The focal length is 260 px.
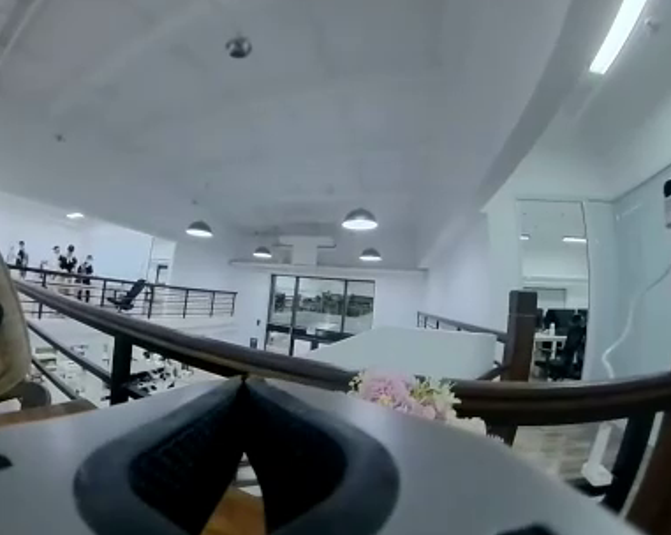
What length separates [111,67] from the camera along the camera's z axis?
1754mm

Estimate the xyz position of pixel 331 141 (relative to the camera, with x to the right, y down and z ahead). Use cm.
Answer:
(1.7, -174.7, 356.0)

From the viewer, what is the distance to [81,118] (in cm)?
223.7

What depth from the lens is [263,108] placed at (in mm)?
2860

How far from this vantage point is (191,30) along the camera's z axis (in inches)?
66.36

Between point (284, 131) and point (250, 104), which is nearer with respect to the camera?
point (250, 104)

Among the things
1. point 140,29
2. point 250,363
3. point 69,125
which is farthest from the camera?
point 69,125

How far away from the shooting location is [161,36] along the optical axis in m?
1.637

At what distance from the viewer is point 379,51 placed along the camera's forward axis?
7.328 feet

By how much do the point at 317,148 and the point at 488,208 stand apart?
2.347 m

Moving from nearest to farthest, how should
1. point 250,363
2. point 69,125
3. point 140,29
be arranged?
1. point 250,363
2. point 140,29
3. point 69,125

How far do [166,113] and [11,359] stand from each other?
3.799 metres

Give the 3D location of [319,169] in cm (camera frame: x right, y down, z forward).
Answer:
(-20.8, -158.8, 422.9)

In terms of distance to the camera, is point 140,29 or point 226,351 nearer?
point 226,351

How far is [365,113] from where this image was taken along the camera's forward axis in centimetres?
307.5

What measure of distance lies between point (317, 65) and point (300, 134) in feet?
3.704

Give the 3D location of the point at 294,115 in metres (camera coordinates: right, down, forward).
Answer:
(-0.419, -1.910, 3.036)

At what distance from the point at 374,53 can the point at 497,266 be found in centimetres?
236.3

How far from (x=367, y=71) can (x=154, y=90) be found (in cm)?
247.2

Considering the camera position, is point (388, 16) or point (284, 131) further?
point (284, 131)

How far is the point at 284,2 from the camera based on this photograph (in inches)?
64.14

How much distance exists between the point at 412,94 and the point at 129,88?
3.354 metres

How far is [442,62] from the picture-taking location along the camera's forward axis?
2339 mm
